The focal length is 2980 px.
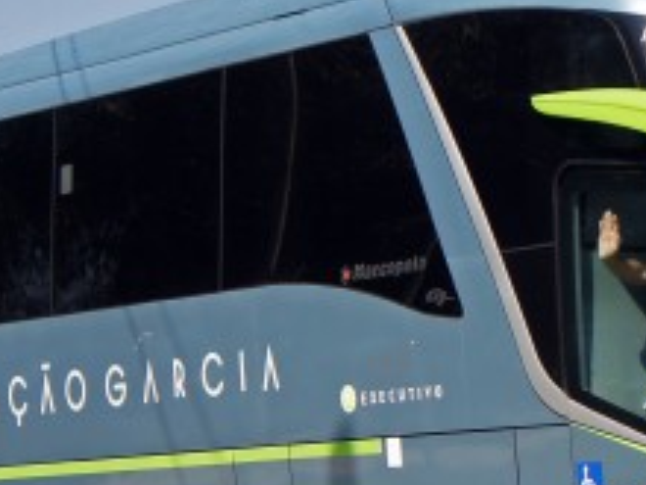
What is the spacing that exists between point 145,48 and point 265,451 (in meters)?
2.59

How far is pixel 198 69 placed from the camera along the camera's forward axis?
15716 mm

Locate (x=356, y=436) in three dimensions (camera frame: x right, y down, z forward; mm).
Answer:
(161, 924, 14177)

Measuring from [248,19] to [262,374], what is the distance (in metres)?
1.86

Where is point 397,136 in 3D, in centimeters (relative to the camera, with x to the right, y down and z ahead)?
(35, -49, 1395)

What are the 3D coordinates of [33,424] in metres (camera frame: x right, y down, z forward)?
(-1.64, 1.03, 16.92)

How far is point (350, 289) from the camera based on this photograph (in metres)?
14.2

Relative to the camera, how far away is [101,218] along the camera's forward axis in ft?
54.0

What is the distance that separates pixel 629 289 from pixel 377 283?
1.75 m

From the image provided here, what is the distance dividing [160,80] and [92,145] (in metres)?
0.83

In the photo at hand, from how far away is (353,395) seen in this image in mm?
14167

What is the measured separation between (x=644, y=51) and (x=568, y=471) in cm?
184

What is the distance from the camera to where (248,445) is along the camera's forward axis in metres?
15.1

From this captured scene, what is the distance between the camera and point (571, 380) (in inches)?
503

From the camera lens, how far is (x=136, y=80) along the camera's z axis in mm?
16280

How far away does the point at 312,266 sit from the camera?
47.7 feet

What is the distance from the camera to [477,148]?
43.9 feet

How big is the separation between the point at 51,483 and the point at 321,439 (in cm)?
284
